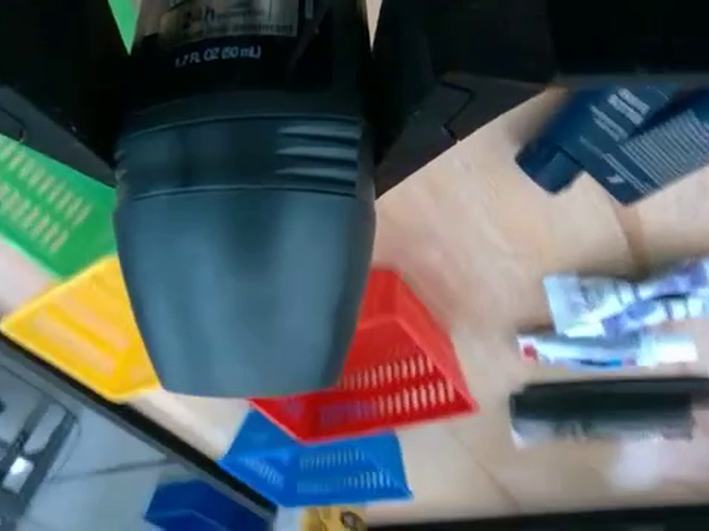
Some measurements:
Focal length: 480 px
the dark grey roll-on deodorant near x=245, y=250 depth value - 7.0 cm
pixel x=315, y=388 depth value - 8.4 cm
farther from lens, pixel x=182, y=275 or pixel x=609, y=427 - Pixel x=609, y=427
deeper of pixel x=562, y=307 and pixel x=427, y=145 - Pixel x=562, y=307
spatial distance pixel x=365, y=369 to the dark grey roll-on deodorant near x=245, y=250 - 36.1 cm
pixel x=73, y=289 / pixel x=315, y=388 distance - 37.0 cm
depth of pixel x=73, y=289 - 37.5 cm
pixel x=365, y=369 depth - 41.8 cm
